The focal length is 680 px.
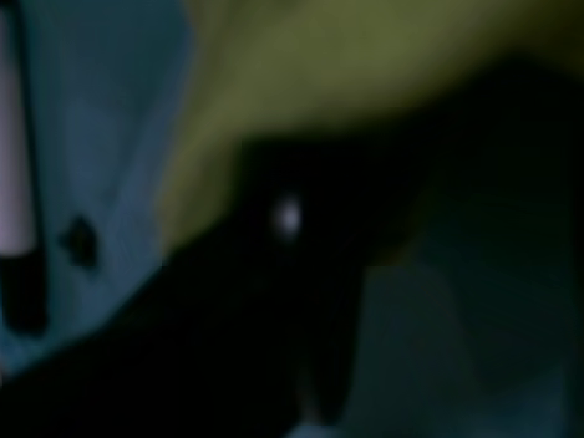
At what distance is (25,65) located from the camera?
0.28 metres

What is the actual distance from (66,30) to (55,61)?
0.051 feet

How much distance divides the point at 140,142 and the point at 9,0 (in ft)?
0.24

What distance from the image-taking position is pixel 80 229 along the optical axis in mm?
284

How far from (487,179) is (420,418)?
0.07m

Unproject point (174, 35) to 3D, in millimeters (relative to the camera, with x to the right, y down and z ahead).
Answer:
(-30, -51, 209)

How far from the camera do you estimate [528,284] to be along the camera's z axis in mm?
138

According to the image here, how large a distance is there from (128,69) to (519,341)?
0.15m

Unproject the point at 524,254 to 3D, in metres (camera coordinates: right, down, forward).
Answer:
(0.049, 0.007, 0.137)

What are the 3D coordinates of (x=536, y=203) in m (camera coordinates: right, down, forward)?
(0.048, -0.003, 0.129)

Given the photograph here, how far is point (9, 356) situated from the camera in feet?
1.10

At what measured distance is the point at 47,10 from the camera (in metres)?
0.26

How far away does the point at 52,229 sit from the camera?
0.993 ft

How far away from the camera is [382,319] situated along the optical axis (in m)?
0.18

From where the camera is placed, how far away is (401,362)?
177mm

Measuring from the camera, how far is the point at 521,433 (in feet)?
0.50

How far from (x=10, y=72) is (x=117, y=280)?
0.08 metres

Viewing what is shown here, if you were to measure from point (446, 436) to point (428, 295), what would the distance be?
0.04m
